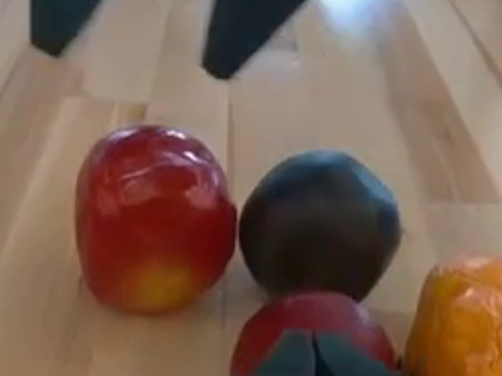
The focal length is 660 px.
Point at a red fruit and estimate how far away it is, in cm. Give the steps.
Pixel: (154, 205)
Opposite edges: (155, 126), (155, 312)
Span in pixels = 312 - 126 = 186 px
Actual span ≈ 6.5 cm
Depth = focal length * actual span / span in pixels = 660 * 6.5 / 186 = 23.1 cm
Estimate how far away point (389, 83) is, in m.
0.398
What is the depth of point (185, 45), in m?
0.414
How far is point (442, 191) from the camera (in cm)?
31.7
